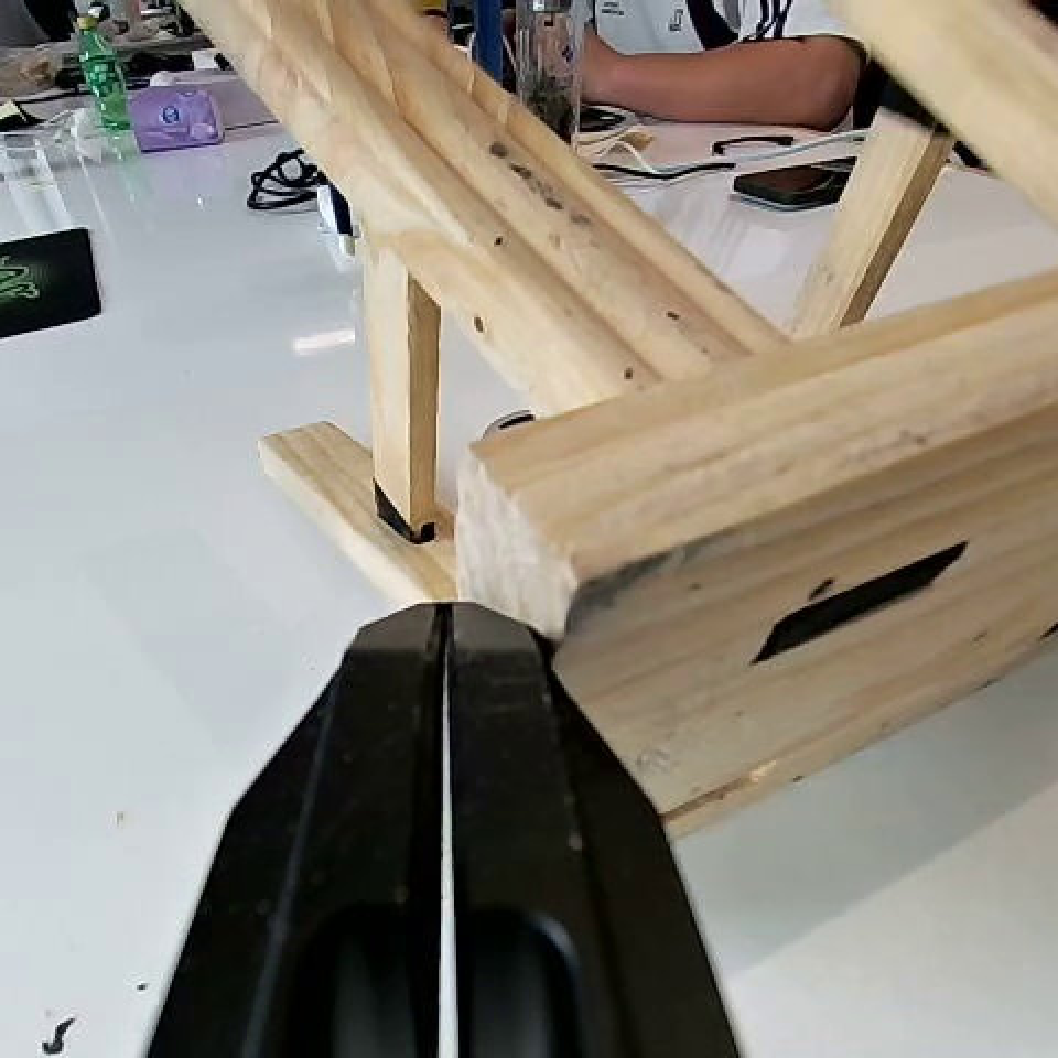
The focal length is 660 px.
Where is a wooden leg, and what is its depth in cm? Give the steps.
Position in the image: (904, 153)
Edge pixels: (837, 219), (899, 246)
Apparent span = √((899 - 837)² + (246 - 219)²) = 68 px
Physical span ≈ 2.1 cm
Distance = focal length × physical span / apparent span = 660 × 2.1 / 68 = 20.4 cm
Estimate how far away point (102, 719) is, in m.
0.225
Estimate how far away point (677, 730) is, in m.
0.123
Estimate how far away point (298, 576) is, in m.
0.271
